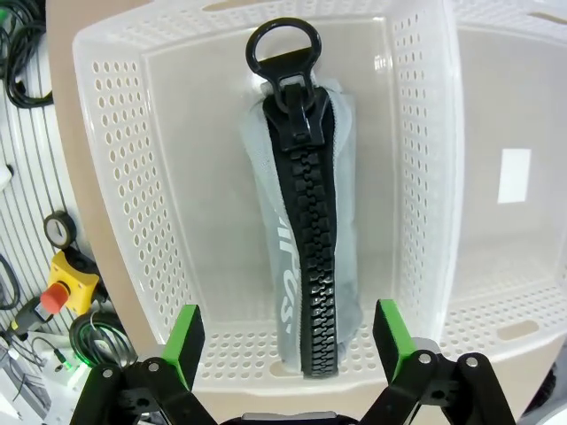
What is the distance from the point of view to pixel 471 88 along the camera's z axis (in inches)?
8.36

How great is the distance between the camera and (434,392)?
0.087 meters

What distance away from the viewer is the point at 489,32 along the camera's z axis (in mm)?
191

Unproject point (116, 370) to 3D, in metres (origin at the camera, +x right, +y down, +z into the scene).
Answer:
(-0.055, 0.050, 0.088)

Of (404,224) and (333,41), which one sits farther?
(404,224)

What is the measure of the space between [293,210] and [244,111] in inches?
4.27

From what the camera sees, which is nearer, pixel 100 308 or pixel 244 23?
pixel 244 23

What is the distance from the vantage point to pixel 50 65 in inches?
8.36

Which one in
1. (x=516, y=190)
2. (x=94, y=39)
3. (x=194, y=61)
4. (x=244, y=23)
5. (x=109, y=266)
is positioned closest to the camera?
(x=94, y=39)

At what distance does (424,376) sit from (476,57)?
0.785ft

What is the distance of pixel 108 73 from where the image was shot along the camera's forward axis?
0.174m

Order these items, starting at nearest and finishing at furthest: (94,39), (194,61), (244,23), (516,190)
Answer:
1. (94,39)
2. (244,23)
3. (194,61)
4. (516,190)

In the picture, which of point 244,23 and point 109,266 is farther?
point 109,266

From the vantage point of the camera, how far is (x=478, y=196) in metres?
0.247

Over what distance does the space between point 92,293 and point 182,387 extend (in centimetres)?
44.1

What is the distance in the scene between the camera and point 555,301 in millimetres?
250

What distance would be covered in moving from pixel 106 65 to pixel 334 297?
206mm

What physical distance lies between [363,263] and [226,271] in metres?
0.122

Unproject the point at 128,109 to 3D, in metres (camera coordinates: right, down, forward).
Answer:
(-0.110, -0.078, 0.200)

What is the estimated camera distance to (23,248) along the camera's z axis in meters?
0.449

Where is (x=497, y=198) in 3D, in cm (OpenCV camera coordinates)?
(19.3, -1.9, 24.7)

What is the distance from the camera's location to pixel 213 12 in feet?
0.549

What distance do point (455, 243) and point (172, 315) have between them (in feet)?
0.715
